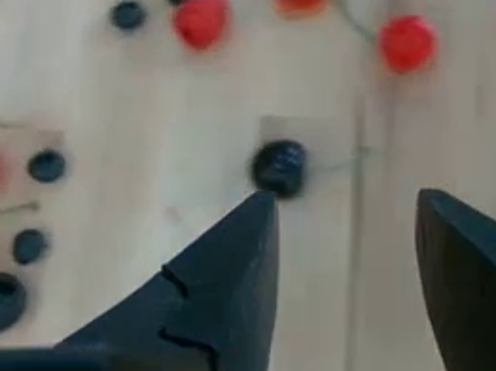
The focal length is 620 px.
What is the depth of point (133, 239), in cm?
26.8
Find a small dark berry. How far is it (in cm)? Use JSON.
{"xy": [281, 159], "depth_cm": 25.8}
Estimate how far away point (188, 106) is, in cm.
28.1
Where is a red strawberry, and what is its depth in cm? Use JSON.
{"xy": [201, 16], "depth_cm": 27.1}
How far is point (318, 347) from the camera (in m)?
0.258
